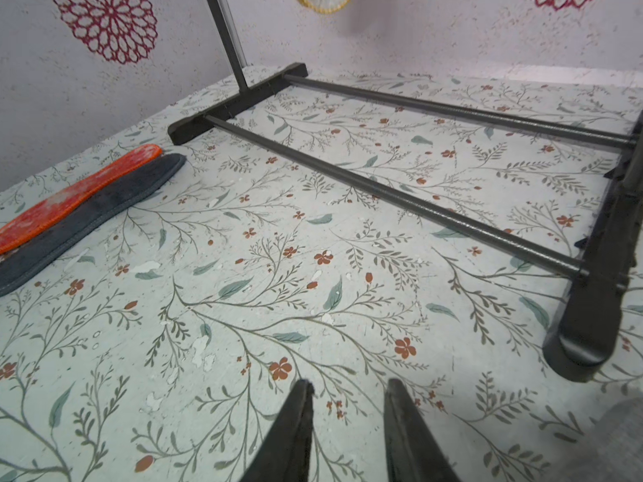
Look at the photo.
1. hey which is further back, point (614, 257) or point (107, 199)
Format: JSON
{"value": "point (107, 199)"}
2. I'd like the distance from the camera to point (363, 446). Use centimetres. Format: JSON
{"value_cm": 16.4}
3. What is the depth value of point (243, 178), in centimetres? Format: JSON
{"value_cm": 38.8}
